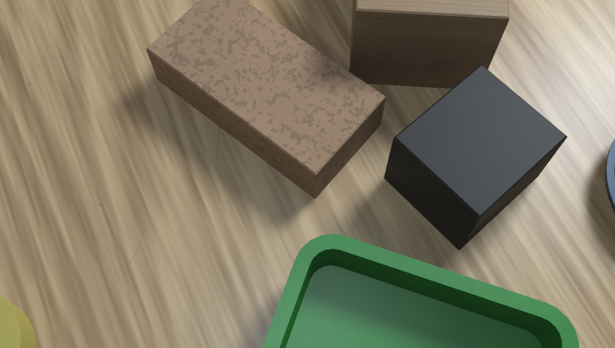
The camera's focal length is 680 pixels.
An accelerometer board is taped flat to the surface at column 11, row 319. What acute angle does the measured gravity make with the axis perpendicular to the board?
About 0 degrees
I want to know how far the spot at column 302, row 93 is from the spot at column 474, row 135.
About 8.9 cm
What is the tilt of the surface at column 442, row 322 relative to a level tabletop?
About 0 degrees
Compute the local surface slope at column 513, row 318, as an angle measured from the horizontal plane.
About 90 degrees
